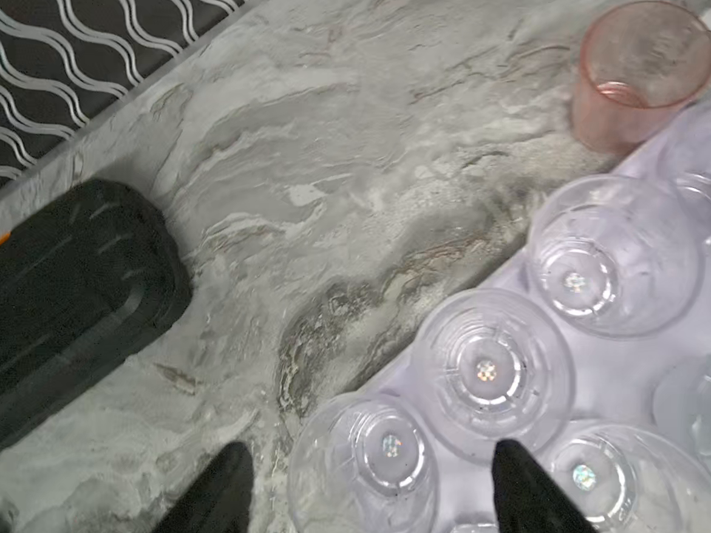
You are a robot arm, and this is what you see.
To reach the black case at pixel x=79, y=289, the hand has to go left.
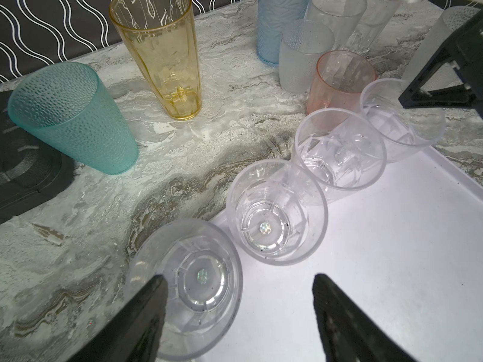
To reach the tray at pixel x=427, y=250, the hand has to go right.
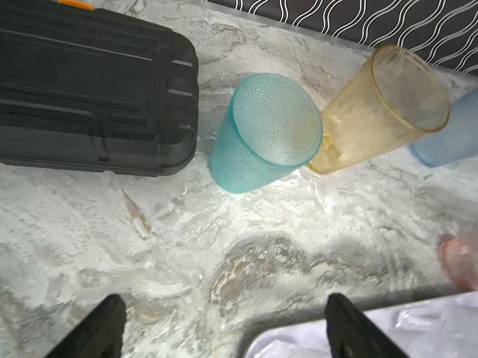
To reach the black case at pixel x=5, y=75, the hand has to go left.
